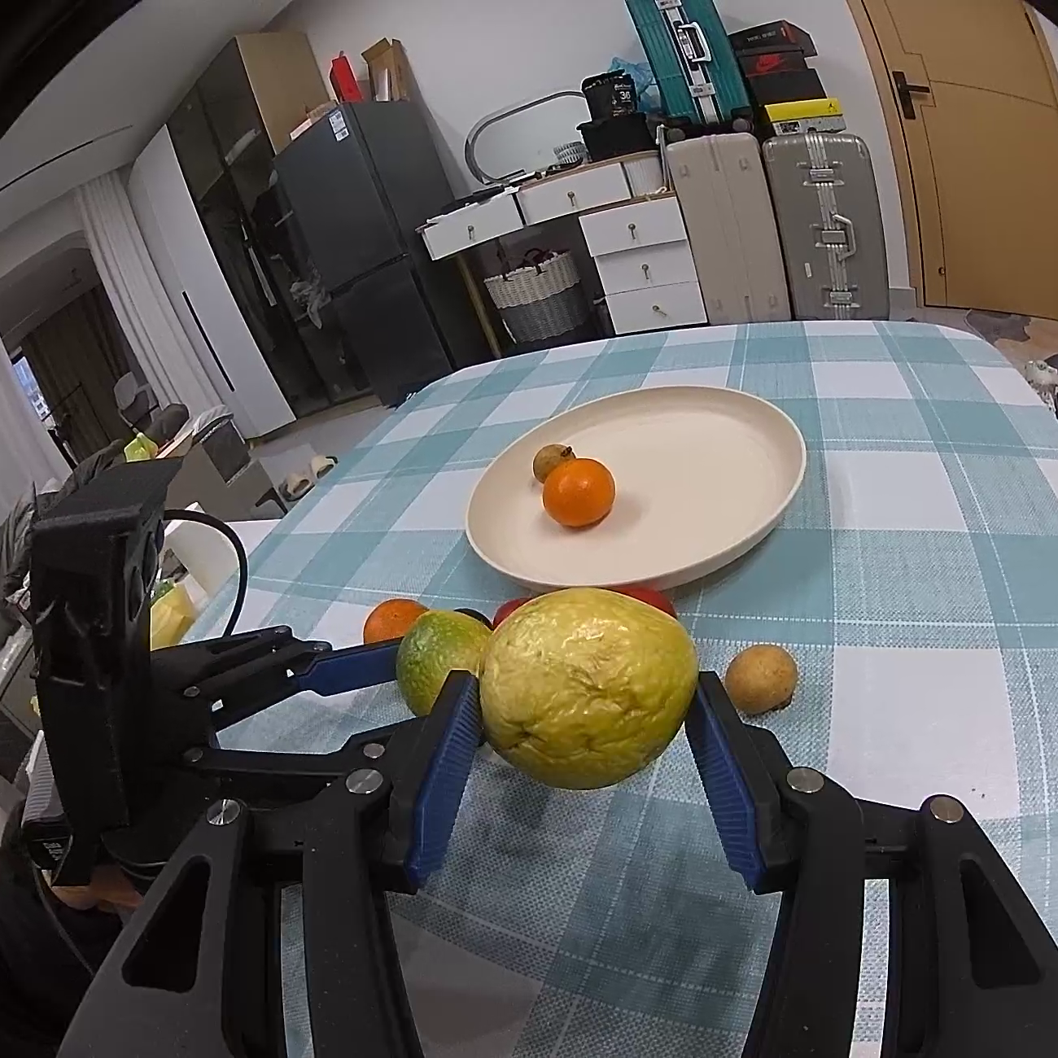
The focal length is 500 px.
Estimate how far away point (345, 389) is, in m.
2.736
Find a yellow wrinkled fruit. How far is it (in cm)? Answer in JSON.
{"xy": [588, 674], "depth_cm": 9.3}
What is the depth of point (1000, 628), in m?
0.154
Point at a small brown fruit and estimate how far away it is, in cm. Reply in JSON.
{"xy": [760, 677], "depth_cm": 15.9}
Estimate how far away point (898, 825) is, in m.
0.063
